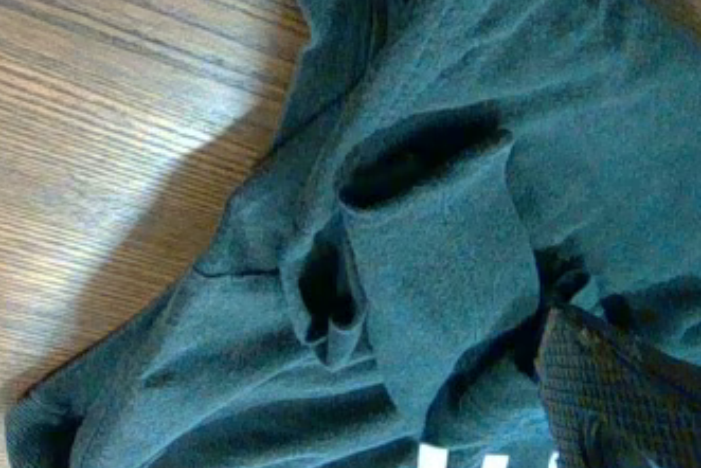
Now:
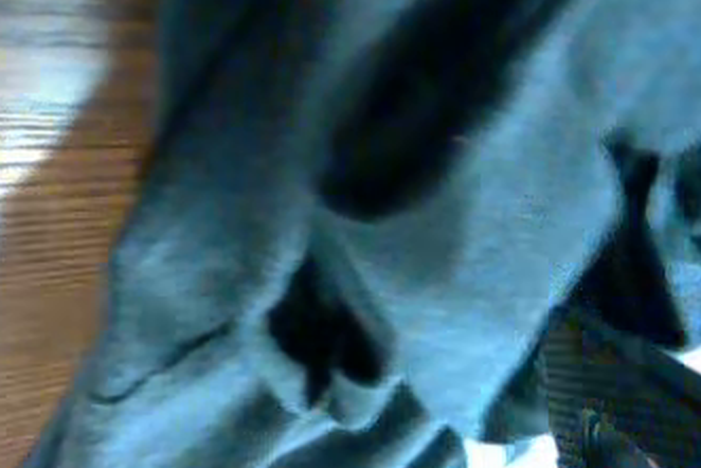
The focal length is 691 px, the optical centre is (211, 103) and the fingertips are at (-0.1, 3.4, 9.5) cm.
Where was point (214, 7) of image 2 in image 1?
[320, 92]
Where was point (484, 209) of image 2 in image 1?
[431, 240]
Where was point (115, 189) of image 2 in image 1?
[241, 170]
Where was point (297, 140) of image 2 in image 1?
[334, 162]
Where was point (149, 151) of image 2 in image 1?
[263, 155]
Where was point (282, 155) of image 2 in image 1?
[326, 168]
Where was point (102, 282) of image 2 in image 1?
[221, 211]
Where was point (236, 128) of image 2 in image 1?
[310, 151]
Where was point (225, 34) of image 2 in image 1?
[321, 106]
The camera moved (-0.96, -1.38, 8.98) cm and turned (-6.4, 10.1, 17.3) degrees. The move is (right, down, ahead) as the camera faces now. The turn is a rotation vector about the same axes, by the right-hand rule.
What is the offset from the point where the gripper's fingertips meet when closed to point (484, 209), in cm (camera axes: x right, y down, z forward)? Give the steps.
Same point in image 1: (431, 240)
Lens distortion: small
Corrected for the turn = (431, 240) rotated by (6.4, -10.1, -17.3) degrees = (320, 108)
Shift in x = 320 - 484 = -164 px
Pixels from centre = 320 - 211 = 109 px
Depth = (focal length * move right - pixels from centre * move ahead) / shift = (691 * (-0.96) - 109 * 8.98) / (-164) = (-663.36 - 978.82) / (-164) = -1642.18 / (-164) = 10.0 cm
Right of the camera = (x - centre x) * depth / focal length = (484 - 211) * 10.0 / 691 = 4.0 cm
Down from the camera = (y - centre y) * depth / focal length = (209 - 103) * 10.0 / 691 = 1.5 cm
From the fingertips = (right, down, depth) - fingertips = (4.0, 1.5, 10.0) - (-0.1, 3.4, 9.5) = (4.1, -1.9, 0.5) cm
Between the fingers? maybe
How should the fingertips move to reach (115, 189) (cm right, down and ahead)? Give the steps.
Same point in image 1: (241, 170)
Lens distortion: small
Corrected for the turn = (241, 170) rotated by (6.4, -10.1, -17.3) degrees = (128, 100)
Shift in y = 100 - 189 = -89 px
Pixels from centre = 100 - 103 = -3 px
Depth = (focal length * move down - pixels from centre * move ahead) / shift = (691 * (-1.38) - (-3) * 8.98) / (-89) = (-953.58 - (-26.94)) / (-89) = -926.64 / (-89) = 10.4 cm
Right of the camera = (x - centre x) * depth / focal length = (115 - 211) * 10.4 / 691 = -1.4 cm
Down from the camera = (y - centre y) * depth / focal length = (189 - 103) * 10.4 / 691 = 1.3 cm
From the fingertips = (right, down, depth) - fingertips = (-1.4, 1.3, 10.4) - (-0.1, 3.4, 9.5) = (-1.3, -2.1, 0.9) cm
Between the fingers? no
